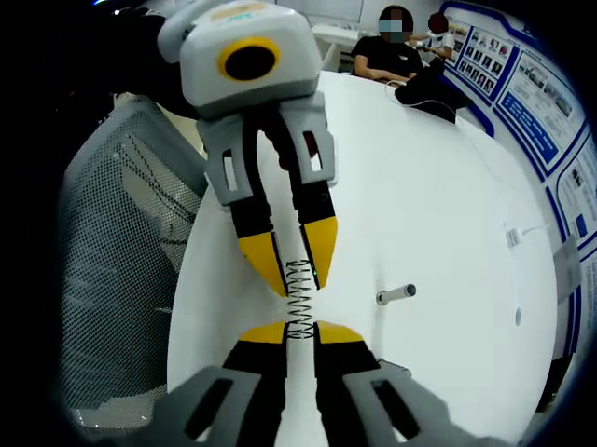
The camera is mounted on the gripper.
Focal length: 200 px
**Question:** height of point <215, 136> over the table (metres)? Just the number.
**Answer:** 0.130

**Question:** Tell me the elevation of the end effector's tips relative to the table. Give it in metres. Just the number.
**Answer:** 0.063

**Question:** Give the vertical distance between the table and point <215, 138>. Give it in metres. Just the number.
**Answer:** 0.129

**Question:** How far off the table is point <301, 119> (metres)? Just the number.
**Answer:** 0.133

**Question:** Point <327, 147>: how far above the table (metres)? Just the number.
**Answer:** 0.124

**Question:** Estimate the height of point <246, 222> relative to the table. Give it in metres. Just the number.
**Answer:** 0.100

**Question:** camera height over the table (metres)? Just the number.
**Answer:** 0.202

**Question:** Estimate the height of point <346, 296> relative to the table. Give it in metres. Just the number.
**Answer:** 0.000

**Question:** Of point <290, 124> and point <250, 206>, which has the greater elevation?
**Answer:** point <290, 124>

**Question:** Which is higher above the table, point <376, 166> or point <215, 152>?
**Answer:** point <215, 152>

